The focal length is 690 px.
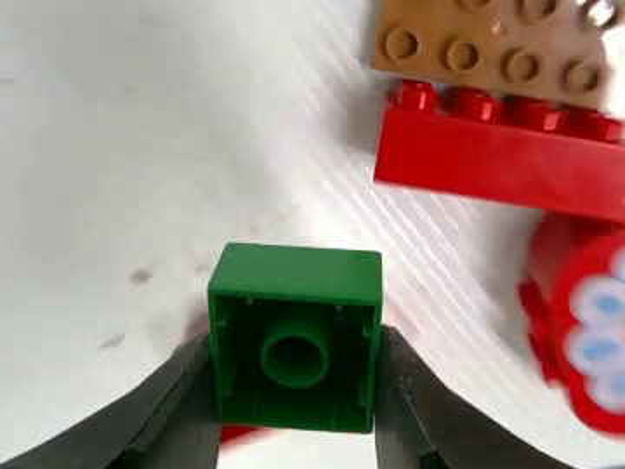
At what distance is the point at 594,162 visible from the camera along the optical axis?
0.558 ft

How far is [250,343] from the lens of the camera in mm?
134

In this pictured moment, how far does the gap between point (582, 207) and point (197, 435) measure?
11.5 centimetres

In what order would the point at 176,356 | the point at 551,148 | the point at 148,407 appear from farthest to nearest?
1. the point at 551,148
2. the point at 176,356
3. the point at 148,407

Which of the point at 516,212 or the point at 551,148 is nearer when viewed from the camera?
the point at 551,148

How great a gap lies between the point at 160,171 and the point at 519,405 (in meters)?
0.141

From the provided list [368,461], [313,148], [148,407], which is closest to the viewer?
[148,407]

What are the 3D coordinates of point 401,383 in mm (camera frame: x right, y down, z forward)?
(14, 23, 107)

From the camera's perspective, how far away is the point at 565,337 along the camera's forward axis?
18.4 cm

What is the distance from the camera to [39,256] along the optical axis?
0.225 m

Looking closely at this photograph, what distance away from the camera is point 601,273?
17.8 centimetres

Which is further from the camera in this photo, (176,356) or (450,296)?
(450,296)

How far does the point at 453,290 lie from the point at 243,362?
0.102 m

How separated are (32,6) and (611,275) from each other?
178 millimetres

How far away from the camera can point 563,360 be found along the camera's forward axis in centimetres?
18.6

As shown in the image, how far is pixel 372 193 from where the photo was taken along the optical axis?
0.209 metres

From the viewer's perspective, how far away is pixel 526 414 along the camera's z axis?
0.753 ft

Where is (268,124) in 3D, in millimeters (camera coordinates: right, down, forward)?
(-13, -32, 205)

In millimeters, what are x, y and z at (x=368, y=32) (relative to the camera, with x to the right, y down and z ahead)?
(16, -57, 194)

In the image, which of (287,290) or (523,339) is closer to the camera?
(287,290)

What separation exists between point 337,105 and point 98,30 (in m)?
0.072

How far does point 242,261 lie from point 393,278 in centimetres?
9.6

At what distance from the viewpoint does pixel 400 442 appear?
9.2 cm
